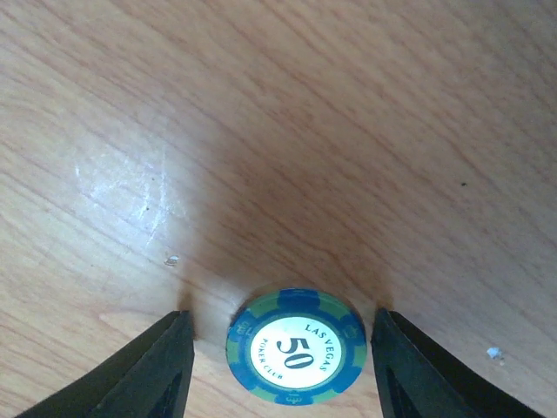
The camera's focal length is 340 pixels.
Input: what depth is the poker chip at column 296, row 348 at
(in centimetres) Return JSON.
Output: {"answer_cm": 9.0}
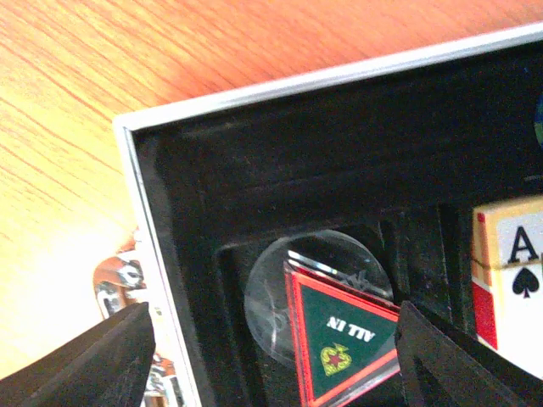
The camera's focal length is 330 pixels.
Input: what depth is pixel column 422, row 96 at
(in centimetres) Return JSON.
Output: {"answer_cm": 11.6}
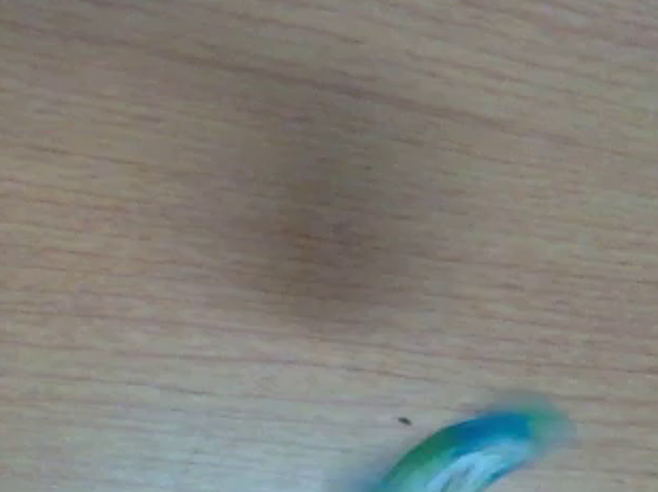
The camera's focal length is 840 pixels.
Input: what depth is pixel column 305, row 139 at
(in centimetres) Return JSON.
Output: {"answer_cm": 15.5}
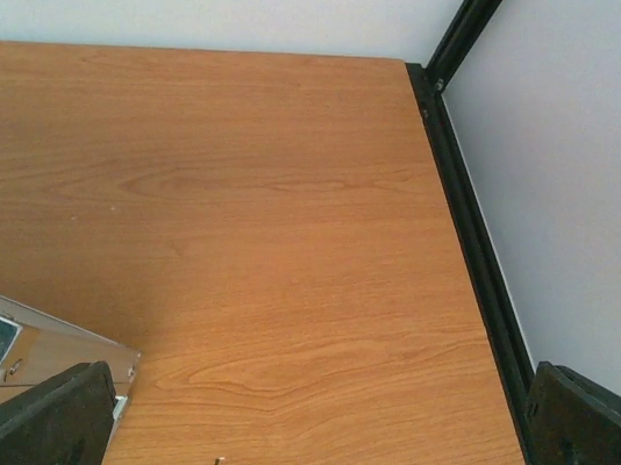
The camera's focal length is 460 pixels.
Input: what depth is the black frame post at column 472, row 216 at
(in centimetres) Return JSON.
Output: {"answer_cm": 58.0}
